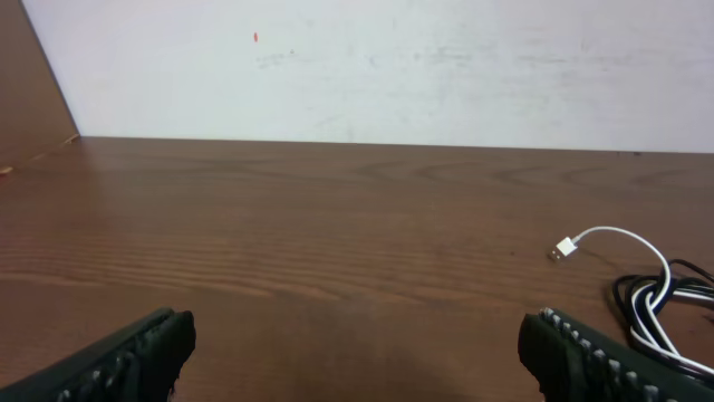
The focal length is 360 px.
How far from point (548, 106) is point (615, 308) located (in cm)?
35.6

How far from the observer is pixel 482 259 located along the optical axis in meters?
0.362

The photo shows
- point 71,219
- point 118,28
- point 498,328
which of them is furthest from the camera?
point 118,28

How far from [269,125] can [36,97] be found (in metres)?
0.364

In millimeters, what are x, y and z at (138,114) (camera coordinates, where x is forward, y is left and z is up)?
(610, 374, 147)

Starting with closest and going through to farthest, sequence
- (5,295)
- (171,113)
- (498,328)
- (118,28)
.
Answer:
(498,328), (5,295), (118,28), (171,113)

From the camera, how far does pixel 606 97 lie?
1.807 feet

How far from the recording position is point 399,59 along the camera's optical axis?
536 mm

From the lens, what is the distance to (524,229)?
0.406m

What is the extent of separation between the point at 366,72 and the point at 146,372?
1.719 feet

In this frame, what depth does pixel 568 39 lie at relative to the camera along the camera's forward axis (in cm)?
51.0

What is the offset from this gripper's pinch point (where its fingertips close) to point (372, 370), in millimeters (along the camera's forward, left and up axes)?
(167, -10, -89)

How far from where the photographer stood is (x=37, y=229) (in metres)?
0.405

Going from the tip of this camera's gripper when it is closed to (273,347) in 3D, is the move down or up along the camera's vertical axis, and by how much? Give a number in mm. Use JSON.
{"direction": "down", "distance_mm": 79}

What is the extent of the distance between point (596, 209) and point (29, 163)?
0.802m

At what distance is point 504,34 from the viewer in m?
0.510

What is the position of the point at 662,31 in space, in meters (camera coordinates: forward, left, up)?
(0.501, -0.422, 0.236)

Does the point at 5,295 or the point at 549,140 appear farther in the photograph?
the point at 549,140

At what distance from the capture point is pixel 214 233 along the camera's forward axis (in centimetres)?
39.8

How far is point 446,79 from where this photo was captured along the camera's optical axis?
1.795ft

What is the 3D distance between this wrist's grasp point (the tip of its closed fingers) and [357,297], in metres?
0.231

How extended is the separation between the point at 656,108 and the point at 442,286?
1.629 ft

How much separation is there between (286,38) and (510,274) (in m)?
0.437

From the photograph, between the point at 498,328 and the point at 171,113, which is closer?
the point at 498,328

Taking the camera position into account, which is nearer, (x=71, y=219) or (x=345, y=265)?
(x=345, y=265)

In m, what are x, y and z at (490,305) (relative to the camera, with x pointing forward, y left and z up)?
(0.313, -0.113, -0.090)

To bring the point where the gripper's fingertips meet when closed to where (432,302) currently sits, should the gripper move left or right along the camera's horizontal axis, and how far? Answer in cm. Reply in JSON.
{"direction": "right", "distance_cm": 6.4}
